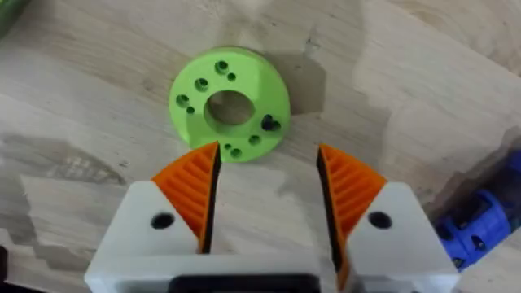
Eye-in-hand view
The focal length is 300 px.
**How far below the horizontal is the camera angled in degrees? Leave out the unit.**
58

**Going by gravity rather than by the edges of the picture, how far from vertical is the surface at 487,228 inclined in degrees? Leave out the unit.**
71

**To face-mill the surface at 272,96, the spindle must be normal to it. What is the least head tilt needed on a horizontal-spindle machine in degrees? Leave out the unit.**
86

